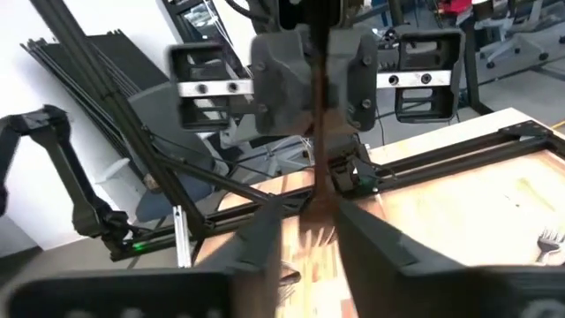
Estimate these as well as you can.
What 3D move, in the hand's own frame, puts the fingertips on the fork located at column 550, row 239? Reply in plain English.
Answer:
33.4 cm right, 17.5 cm down and 21.6 cm forward, gripper frame.
